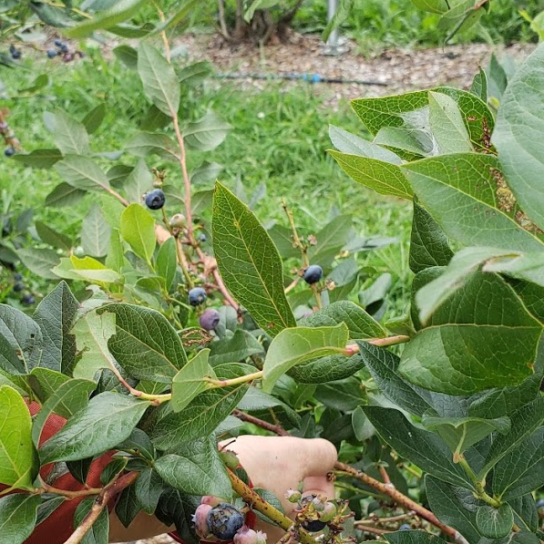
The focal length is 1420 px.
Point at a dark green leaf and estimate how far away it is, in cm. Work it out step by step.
Location: (249, 262)
Edge pixels: (215, 185), (279, 329)
Apparent size = √((279 − 215)² + (329 − 185)²) = 158 px
Real size ≈ 6.6 cm
Depth = focal length × real size ÷ apparent size = 1420 × 6.6 ÷ 158 = 59.3 cm
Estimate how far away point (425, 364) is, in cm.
50.7
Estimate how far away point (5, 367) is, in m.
0.646
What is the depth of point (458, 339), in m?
0.493
